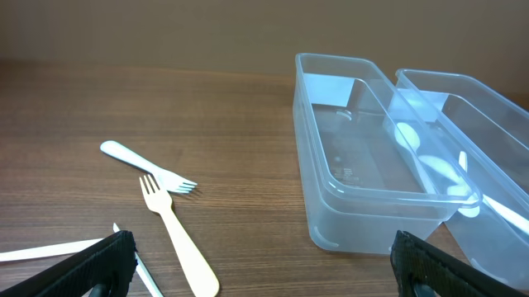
Prompt: If the image gets a direction arrow showing which way the gripper must move to reach the cream fork at 202,280, does it point left or right?
Response: left

Prompt: Moving sideways at a steady speed, the white plastic fork at 175,184 would exit the picture quickest by heading which way, right or left?
Response: left

